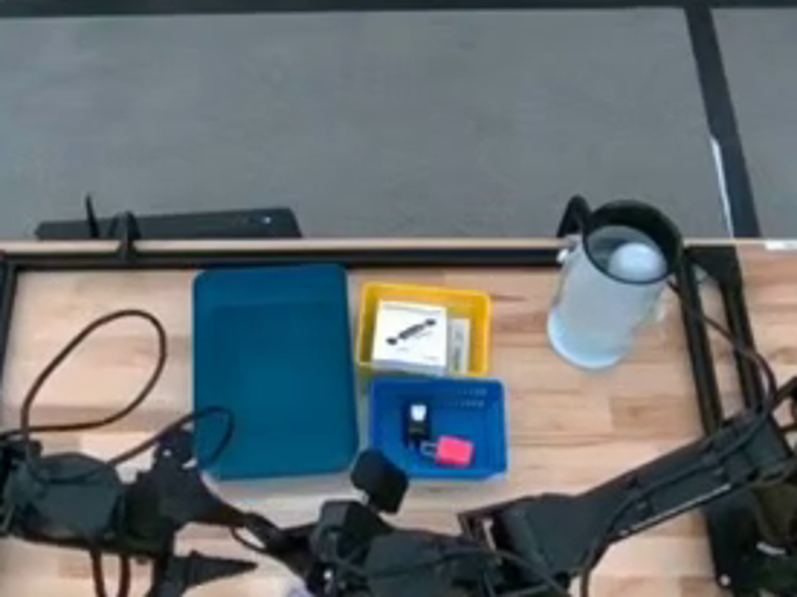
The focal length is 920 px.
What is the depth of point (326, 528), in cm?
73.5
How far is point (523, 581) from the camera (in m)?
0.71
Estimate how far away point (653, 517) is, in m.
0.68
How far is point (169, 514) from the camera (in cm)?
75.6
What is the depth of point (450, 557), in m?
0.66
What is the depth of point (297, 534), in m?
0.82
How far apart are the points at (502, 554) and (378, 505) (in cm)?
13.8
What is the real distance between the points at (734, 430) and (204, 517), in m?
0.47
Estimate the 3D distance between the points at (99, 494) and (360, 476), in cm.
22.5
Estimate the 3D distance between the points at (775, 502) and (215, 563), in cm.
53.4
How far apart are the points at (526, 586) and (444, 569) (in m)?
0.09
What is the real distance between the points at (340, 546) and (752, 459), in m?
0.31
